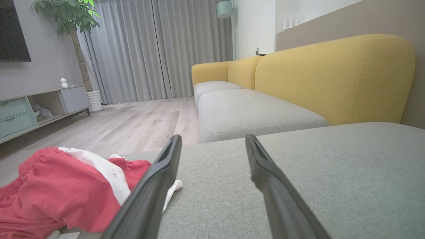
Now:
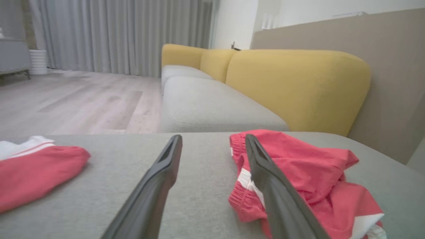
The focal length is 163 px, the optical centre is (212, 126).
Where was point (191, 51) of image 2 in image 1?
[217, 66]
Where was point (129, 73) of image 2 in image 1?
[166, 97]
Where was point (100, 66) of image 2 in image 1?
[142, 95]
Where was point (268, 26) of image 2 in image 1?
[290, 25]
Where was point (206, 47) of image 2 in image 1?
[231, 59]
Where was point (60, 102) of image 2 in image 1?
[116, 130]
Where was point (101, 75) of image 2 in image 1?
[144, 103]
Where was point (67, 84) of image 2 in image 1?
[119, 115]
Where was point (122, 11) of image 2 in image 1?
[153, 45]
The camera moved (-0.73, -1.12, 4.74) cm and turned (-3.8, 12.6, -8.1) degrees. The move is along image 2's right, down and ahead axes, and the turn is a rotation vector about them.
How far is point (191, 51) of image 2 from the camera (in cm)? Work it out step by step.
In image 1: (217, 66)
Lens distortion: small
With the camera's turn undone = (217, 66) rotated by (3.8, -12.6, 8.1) degrees = (190, 51)
Shift in x = 190 - 191 = -1 px, too small to triangulate
Estimated depth ~ 263.9 cm
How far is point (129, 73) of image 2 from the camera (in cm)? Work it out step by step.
In image 1: (166, 97)
Lens distortion: small
With the camera's turn undone = (166, 97) rotated by (3.8, -12.6, 8.1) degrees = (129, 73)
Shift in x = 129 - 129 = 0 px, too small to triangulate
Estimated depth ~ 326.4 cm
